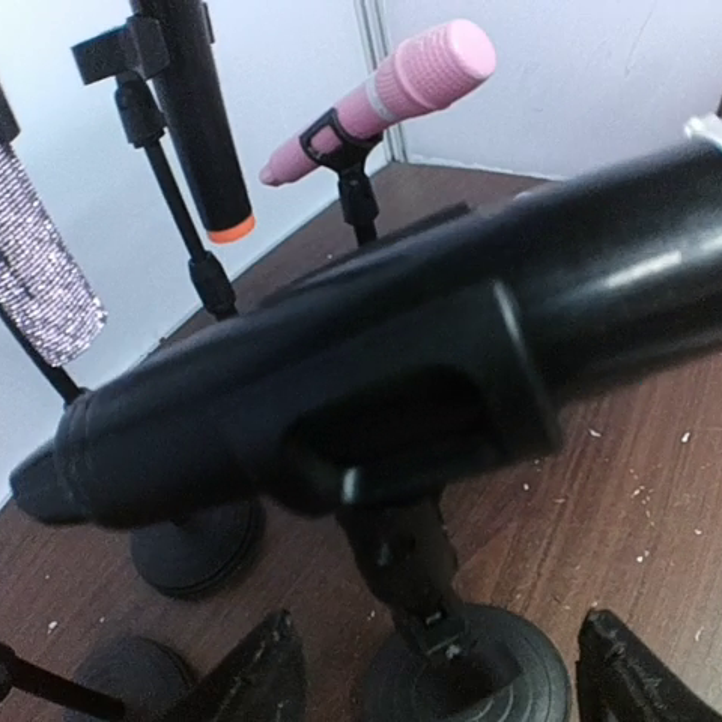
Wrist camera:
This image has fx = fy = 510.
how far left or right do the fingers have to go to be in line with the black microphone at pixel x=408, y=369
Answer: 0.5 centimetres to the left
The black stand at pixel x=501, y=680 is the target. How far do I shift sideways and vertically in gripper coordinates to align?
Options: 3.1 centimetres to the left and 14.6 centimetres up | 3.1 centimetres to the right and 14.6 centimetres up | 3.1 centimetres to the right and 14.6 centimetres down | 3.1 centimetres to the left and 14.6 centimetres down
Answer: 3.1 centimetres to the right and 14.6 centimetres down
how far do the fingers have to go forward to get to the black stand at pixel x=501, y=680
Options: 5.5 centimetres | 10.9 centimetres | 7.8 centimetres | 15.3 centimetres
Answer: 7.8 centimetres
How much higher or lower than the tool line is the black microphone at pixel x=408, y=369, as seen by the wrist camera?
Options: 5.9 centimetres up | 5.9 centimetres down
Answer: 5.9 centimetres up
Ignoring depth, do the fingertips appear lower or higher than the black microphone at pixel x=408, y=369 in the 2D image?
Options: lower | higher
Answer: lower
